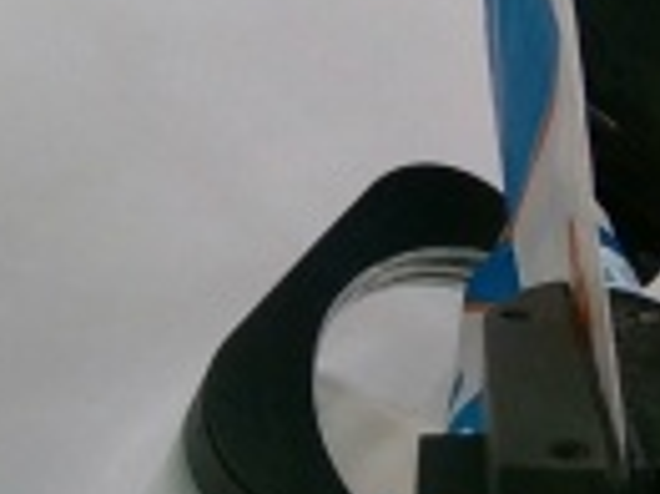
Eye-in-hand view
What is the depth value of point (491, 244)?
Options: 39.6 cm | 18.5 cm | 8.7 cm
18.5 cm
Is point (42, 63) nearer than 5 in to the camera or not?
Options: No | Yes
No
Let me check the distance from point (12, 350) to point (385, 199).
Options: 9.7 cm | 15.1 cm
9.7 cm
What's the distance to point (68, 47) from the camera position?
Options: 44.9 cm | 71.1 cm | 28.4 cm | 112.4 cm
28.4 cm
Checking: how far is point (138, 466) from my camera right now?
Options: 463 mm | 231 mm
231 mm
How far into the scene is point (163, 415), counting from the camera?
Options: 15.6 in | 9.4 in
9.4 in
